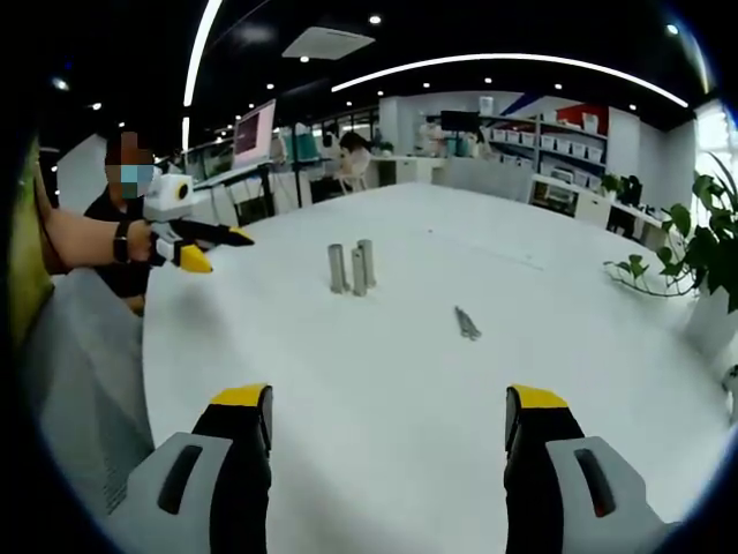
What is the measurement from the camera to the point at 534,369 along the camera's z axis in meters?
0.20

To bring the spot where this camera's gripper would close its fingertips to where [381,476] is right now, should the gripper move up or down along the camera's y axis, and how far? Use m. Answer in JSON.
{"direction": "down", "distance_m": 0.072}

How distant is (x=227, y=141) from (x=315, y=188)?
427.9 centimetres

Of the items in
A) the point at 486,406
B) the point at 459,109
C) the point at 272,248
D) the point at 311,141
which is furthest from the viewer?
the point at 459,109

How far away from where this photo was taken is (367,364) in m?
0.22

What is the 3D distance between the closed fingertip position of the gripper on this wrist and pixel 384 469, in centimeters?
7.0

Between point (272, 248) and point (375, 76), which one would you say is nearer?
point (272, 248)

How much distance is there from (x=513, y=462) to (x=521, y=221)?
0.71m

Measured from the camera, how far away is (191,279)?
37.9cm

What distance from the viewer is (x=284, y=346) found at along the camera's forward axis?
9.53 inches

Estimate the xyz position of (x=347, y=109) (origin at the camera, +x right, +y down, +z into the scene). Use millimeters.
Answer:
(-855, -4417, 5088)

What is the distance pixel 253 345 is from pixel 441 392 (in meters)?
0.20

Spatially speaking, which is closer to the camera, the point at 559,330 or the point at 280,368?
the point at 280,368

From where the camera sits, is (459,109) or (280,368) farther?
(459,109)

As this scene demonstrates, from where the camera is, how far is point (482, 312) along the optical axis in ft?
0.93

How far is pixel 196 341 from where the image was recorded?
0.24 m

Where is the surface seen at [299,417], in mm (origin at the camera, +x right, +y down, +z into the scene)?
(-67, 111, 171)

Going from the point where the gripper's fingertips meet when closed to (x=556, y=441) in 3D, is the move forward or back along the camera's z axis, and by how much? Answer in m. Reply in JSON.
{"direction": "back", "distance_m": 0.069}

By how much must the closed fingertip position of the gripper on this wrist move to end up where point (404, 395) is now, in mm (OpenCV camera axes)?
(15, 34, 66)

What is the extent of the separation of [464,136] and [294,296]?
4557 mm

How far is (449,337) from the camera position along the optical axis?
0.25 m

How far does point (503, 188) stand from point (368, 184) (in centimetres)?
320.3

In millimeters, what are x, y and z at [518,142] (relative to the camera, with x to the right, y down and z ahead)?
(2791, -2840, 3822)

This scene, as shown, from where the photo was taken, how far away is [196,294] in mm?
333

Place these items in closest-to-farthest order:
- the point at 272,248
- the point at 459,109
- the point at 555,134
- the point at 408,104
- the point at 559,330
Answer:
the point at 559,330
the point at 272,248
the point at 555,134
the point at 459,109
the point at 408,104

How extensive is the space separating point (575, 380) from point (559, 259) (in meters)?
0.33

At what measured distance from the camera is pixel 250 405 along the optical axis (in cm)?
8.3
